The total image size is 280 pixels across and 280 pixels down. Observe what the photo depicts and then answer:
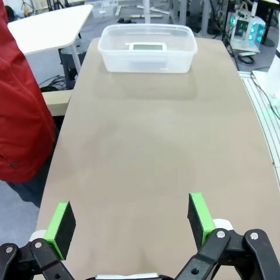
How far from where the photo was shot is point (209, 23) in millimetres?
2300

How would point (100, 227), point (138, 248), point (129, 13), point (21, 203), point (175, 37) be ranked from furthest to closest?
point (129, 13), point (21, 203), point (175, 37), point (100, 227), point (138, 248)

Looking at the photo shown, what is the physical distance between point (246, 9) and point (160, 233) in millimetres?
2906

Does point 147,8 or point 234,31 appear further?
point 234,31

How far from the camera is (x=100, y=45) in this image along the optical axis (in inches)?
26.05

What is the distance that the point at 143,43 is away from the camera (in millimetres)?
747

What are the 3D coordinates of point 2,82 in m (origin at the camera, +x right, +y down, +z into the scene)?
(-0.330, -0.141, 0.422)

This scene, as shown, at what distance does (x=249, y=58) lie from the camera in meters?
2.319

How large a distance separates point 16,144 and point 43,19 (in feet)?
3.472

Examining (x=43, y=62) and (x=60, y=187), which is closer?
(x=60, y=187)

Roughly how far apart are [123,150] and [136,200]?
136 mm

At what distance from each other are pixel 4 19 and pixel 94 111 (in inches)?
15.20

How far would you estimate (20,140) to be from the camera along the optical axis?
533mm

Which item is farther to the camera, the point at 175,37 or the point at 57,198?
the point at 175,37

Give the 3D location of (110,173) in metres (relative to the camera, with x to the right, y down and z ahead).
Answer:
(-0.072, 0.081, 0.503)

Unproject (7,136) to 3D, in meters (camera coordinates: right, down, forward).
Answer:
(-0.351, -0.010, 0.487)

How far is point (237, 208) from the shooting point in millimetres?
441

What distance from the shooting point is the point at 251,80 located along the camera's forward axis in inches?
35.80

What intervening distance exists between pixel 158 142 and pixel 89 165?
0.189 m

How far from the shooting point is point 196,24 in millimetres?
2310

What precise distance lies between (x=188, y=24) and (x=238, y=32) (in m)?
0.691

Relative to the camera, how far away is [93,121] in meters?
0.597

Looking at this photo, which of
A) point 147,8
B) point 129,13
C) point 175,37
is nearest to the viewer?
point 175,37
